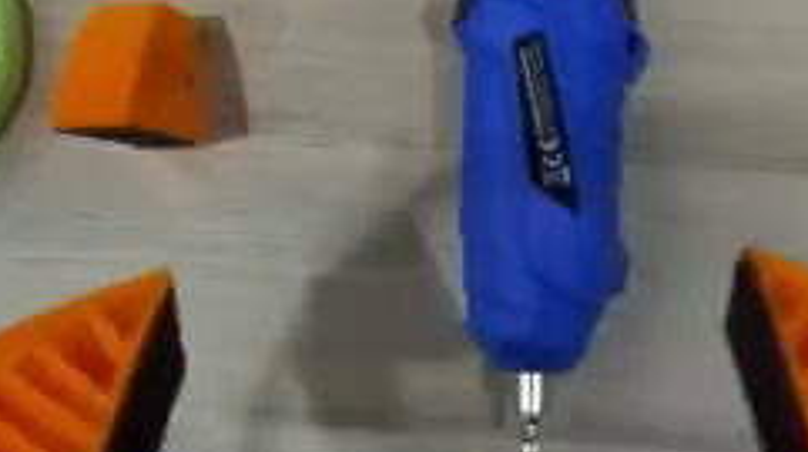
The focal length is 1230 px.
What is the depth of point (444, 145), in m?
0.385
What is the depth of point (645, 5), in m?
0.382
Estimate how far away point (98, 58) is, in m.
0.314
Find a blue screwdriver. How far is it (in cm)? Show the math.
Location: (541, 15)
Opposite edges: (461, 53), (645, 49)
Size in pixels = sqrt((645 - 461)**2 + (53 - 49)**2) = 184 px
Actual size ~ 5.4 cm
Distance from the camera = focal length * actual size / size in pixels = 1230 * 5.4 / 184 = 36.1 cm
